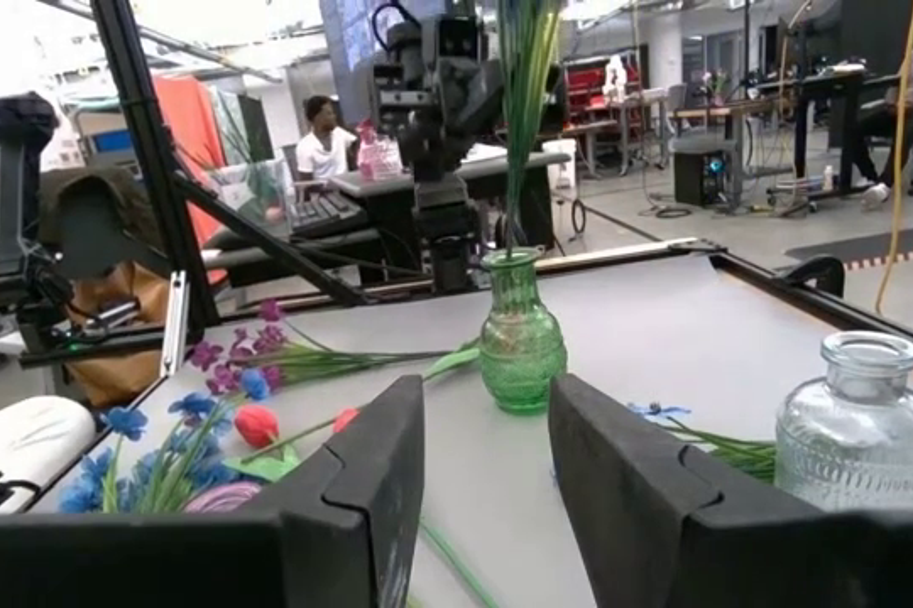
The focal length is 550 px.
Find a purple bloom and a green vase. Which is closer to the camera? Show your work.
Purple bloom: at (208, 352), depth ≈ 63.1 cm
Green vase: at (523, 352), depth ≈ 45.2 cm
Compare the depths: 45.2 < 63.1
Answer: green vase
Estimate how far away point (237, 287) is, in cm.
106.9
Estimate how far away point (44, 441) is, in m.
0.529
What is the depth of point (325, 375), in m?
0.612
